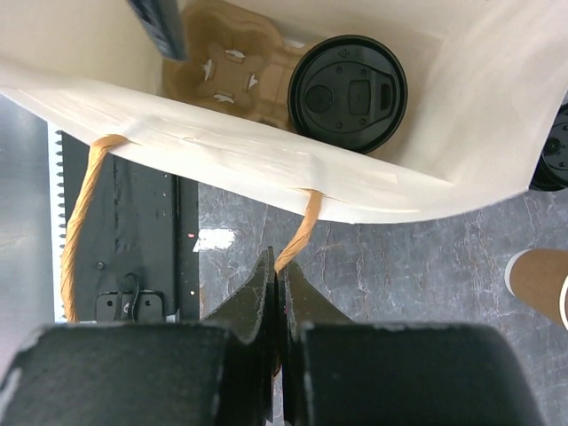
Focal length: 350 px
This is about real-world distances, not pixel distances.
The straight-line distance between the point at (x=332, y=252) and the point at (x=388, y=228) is 7 cm.
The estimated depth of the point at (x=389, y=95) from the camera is 25 cm.
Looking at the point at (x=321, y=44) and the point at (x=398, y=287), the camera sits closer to the point at (x=321, y=44).
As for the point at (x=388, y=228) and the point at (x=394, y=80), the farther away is the point at (x=388, y=228).
